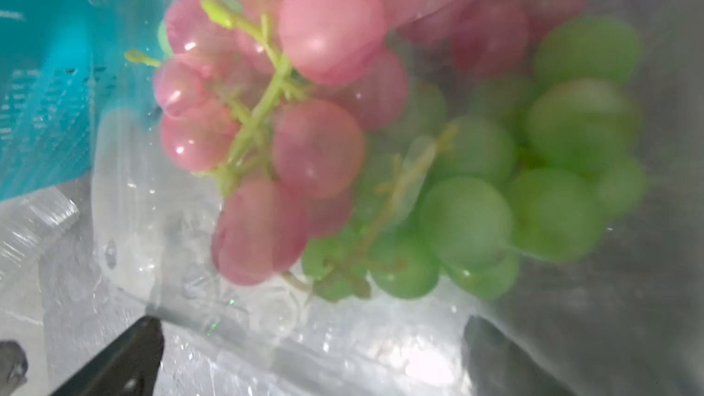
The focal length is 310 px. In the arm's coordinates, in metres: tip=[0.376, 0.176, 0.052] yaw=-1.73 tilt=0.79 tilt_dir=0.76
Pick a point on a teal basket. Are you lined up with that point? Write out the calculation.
Teal basket: at (22, 84)
Spot straight below the gripper: (384, 284)
Offset right in the image ≈ -0.129 m
Offset up in the image ≈ 0.078 m
Image right, in the arm's axes = (cos(yaw), sin(yaw)) = (cos(-1.73), sin(-1.73)) = (-0.159, -0.987)
Image up, in the arm's axes = (-sin(yaw), cos(yaw)) = (0.987, -0.159)
Move = offset right * image right + offset up * image up = -0.129 * (-0.159, -0.987) + 0.078 * (0.987, -0.159) = (0.097, 0.115) m
Goal = tip + move = (0.376, 0.176) + (0.097, 0.115) = (0.473, 0.291) m
Length of the move = sqrt(0.097^2 + 0.115^2) = 0.150 m
Lined up (within 0.02 m)? 0.150 >= 0.02, so no
